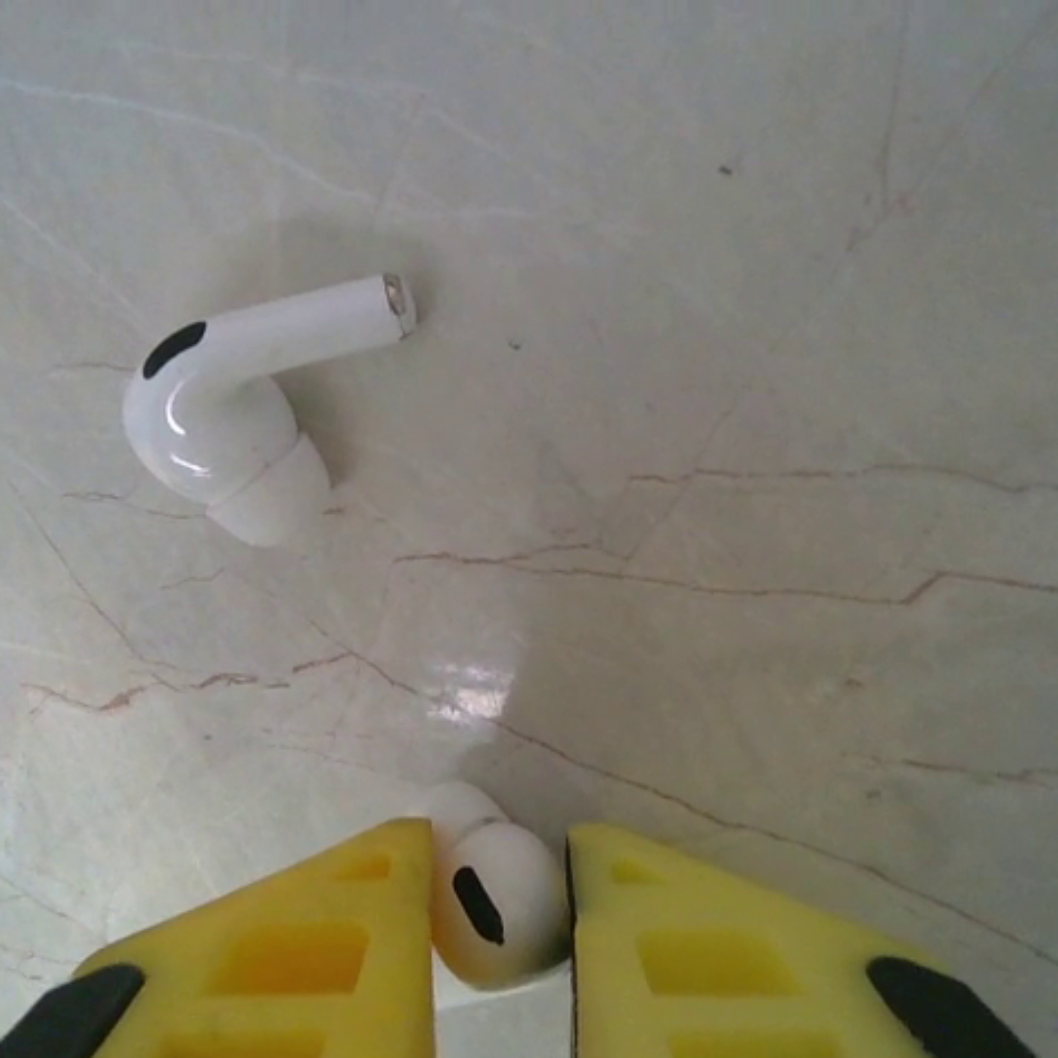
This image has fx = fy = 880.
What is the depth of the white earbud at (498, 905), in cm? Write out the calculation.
Actual span ≈ 1.9 cm
Opposite edges: (489, 800), (506, 987)
Span in pixels = √((506 - 489)² + (987 - 800)²) = 188 px
Depth = focal length · actual span / span in pixels = 880 · 1.9 / 188 = 8.9 cm
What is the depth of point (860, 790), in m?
0.077
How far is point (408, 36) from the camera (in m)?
0.074
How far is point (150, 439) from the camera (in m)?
0.084
